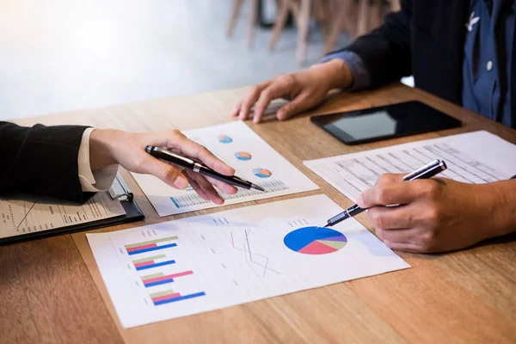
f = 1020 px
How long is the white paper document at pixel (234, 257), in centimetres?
26.8cm
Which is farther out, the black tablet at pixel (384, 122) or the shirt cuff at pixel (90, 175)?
the black tablet
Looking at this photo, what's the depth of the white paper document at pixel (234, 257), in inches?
38.2in
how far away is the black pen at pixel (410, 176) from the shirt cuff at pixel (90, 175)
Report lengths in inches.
13.4in
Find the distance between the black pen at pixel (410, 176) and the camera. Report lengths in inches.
38.7in
